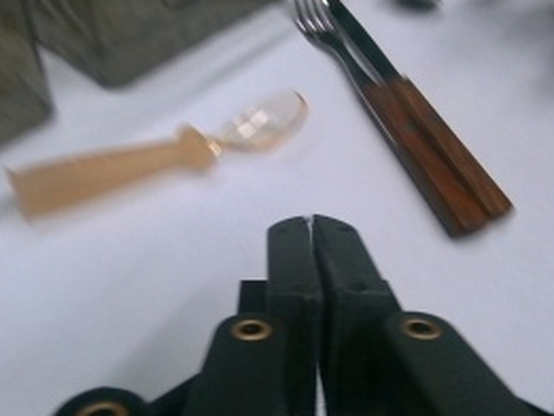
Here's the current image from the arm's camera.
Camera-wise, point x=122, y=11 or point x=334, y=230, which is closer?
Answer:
point x=334, y=230
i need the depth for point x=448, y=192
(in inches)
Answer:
roughly 8.1 inches
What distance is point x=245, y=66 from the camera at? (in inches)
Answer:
roughly 10.3 inches
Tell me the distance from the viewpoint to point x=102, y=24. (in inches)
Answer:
roughly 8.0 inches
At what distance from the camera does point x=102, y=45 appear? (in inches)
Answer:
roughly 8.3 inches
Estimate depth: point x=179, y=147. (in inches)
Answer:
roughly 7.8 inches
